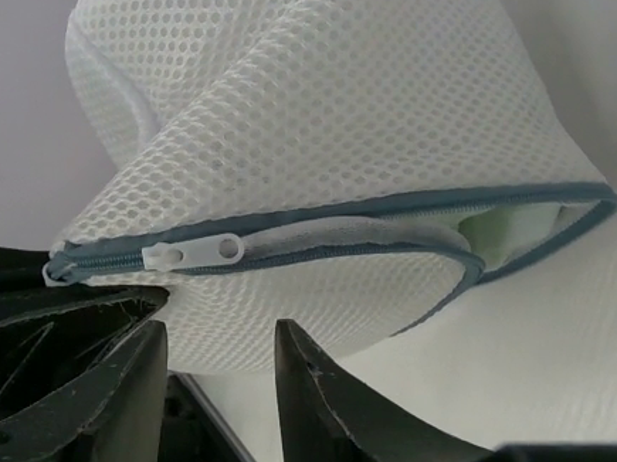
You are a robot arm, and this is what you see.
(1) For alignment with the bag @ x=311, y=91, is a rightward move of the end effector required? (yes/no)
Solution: Yes.
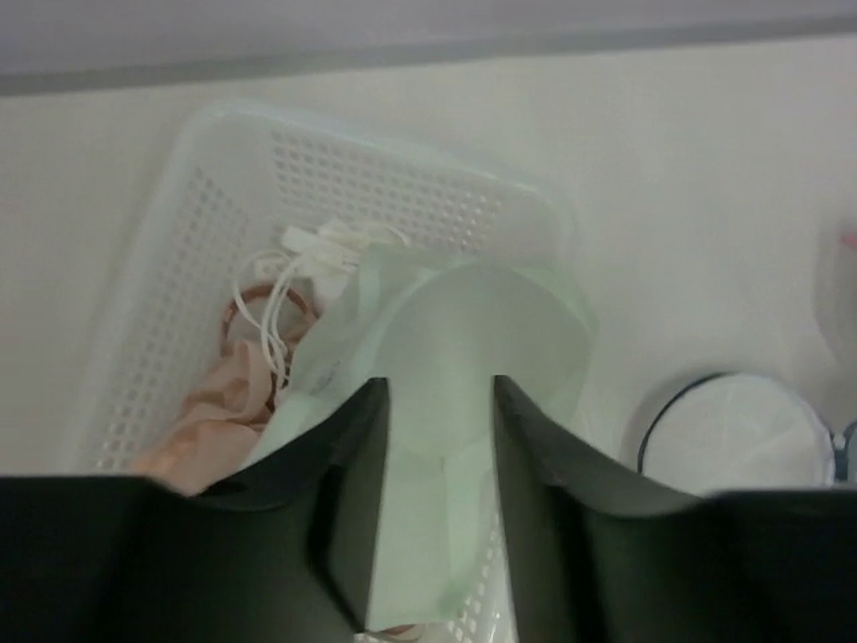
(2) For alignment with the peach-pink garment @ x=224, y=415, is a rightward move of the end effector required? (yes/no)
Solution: No.
